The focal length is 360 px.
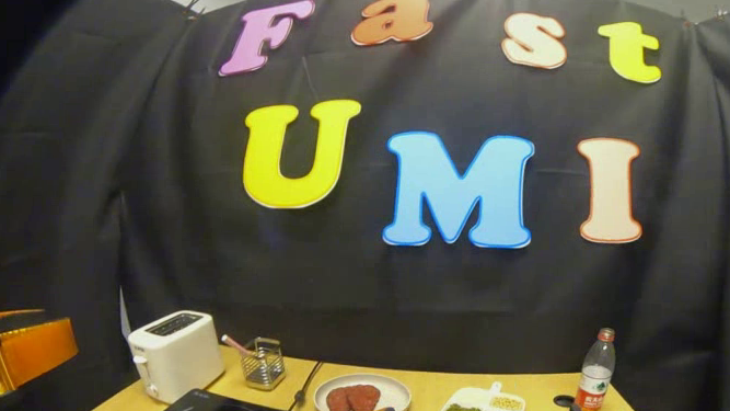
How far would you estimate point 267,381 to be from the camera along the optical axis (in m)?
0.655

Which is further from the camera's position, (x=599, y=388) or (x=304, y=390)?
(x=304, y=390)

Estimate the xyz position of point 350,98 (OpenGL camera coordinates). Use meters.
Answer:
(-0.054, 0.321, -0.904)

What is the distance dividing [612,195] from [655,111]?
12.48 inches

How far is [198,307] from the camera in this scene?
0.961m

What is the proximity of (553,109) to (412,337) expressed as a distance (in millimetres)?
740

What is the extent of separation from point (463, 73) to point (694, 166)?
0.665 m

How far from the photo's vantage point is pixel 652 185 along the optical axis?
666 mm

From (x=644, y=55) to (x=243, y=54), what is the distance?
1194 millimetres

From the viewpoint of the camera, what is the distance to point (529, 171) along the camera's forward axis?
761 millimetres

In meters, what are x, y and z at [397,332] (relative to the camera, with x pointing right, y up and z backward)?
(0.071, -0.355, -0.821)

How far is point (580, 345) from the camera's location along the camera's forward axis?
692mm

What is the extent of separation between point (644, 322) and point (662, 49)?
91.4cm

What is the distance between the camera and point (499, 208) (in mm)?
773

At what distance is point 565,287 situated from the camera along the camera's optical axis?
71.7 cm

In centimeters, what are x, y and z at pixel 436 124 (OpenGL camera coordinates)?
(16.1, 22.8, -83.3)

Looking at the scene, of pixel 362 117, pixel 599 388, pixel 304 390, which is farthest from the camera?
pixel 362 117

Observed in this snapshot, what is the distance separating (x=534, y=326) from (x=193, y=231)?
1.003 m

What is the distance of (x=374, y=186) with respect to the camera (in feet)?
2.837

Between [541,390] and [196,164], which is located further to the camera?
[196,164]

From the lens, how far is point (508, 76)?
31.13 inches

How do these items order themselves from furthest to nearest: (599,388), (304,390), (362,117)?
(362,117), (304,390), (599,388)

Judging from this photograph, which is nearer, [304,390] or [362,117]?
[304,390]
